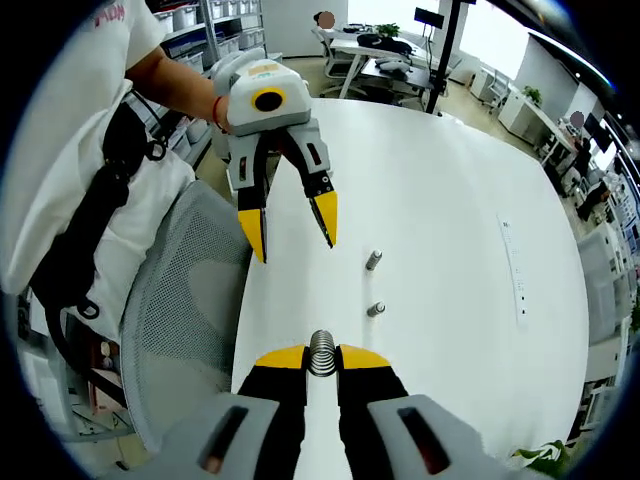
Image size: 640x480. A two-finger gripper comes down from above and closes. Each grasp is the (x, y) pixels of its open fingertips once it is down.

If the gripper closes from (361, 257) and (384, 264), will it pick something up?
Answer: Yes

